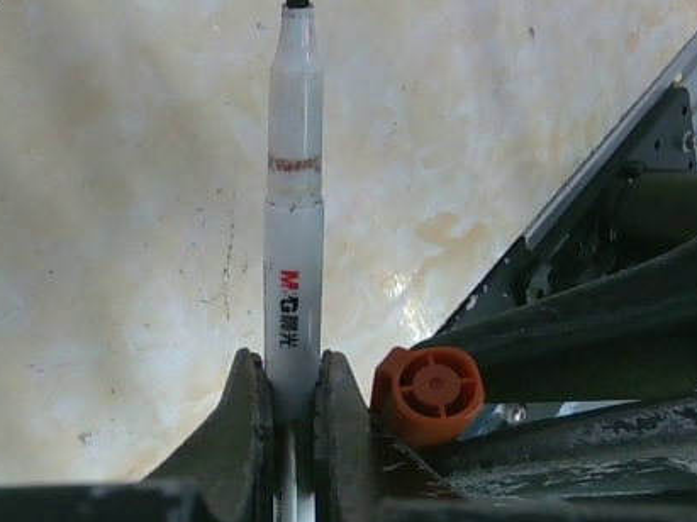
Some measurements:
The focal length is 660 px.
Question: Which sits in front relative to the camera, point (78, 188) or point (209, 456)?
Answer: point (209, 456)

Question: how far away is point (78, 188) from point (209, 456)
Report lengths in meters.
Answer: 0.117

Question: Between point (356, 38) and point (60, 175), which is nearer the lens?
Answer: point (60, 175)

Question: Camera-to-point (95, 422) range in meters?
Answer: 0.192

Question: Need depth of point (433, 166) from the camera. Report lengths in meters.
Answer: 0.284

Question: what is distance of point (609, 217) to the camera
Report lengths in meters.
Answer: 0.377

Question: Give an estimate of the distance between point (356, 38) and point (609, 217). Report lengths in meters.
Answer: 0.203

